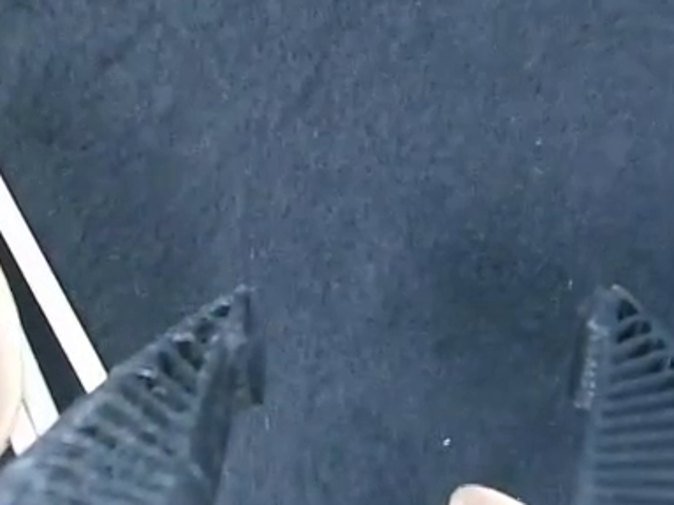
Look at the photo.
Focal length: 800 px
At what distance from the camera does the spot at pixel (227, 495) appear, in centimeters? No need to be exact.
18 centimeters from the camera.
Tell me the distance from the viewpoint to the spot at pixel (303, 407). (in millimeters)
Maybe 185 millimeters.
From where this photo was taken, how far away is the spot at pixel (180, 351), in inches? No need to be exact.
4 inches from the camera.
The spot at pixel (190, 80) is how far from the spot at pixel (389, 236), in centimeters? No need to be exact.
Just about 6 centimeters.
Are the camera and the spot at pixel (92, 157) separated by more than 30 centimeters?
no
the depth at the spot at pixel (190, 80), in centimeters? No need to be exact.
About 19 centimeters from the camera.
